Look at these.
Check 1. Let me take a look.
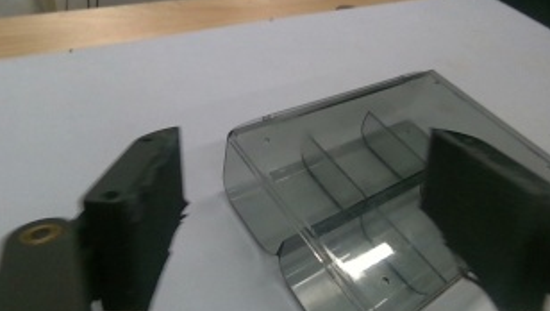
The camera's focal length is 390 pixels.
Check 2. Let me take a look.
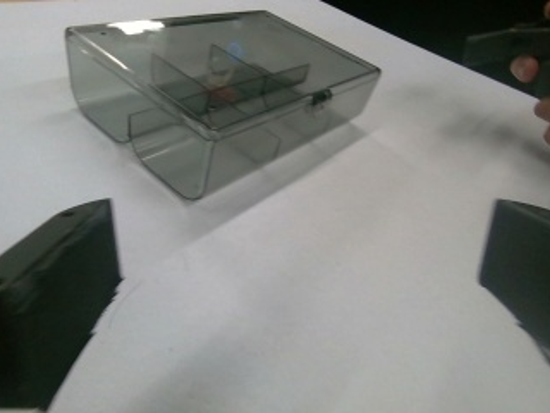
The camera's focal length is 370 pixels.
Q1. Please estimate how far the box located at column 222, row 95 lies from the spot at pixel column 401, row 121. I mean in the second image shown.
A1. Straight line: 0.182 m.

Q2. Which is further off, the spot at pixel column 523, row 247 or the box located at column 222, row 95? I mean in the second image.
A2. Probably the box located at column 222, row 95.

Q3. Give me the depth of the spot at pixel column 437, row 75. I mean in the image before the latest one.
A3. Around 0.312 m.

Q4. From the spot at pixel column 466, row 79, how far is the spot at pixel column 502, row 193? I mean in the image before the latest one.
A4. It comes to 0.372 m.

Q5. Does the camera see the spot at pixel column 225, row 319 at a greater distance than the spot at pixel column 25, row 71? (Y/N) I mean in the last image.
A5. N

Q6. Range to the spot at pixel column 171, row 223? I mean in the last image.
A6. Its depth is about 0.187 m.

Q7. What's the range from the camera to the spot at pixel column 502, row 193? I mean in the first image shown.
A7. Close to 0.079 m.

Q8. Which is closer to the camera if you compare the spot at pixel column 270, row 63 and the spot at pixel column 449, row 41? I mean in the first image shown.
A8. It's the spot at pixel column 270, row 63.

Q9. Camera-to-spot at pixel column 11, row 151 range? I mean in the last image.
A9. Close to 0.192 m.

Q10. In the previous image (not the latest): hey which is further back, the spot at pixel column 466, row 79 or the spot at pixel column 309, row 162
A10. The spot at pixel column 466, row 79.

